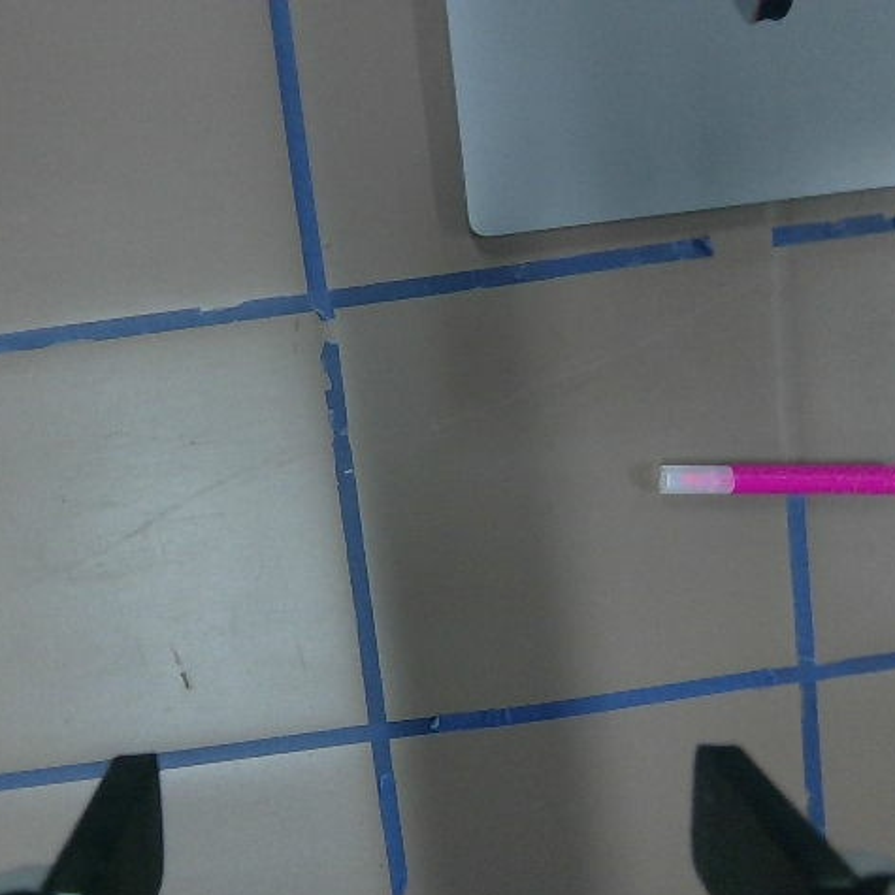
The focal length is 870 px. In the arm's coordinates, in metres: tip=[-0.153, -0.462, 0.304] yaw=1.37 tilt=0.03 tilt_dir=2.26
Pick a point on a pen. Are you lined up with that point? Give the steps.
Pen: pixel (786, 481)
Spot straight below the gripper: (370, 510)
Gap right in the picture ≈ 0.221 m
Gap up in the picture ≈ 0.011 m
Picture right, in the arm's axes = (cos(yaw), sin(yaw)) = (cos(1.37), sin(1.37)) = (0.199, 0.980)
Picture up, in the arm's axes = (-sin(yaw), cos(yaw)) = (-0.980, 0.199)
Move = gap right * picture right + gap up * picture up = 0.221 * (0.199, 0.980) + 0.011 * (-0.980, 0.199) = (0.033, 0.219) m
Target = tip + move = (-0.153, -0.462) + (0.033, 0.219) = (-0.120, -0.243) m
Length of the move = sqrt(0.033^2 + 0.219^2) = 0.221 m
Lined up (within 0.02 m)? 0.221 >= 0.02, so no
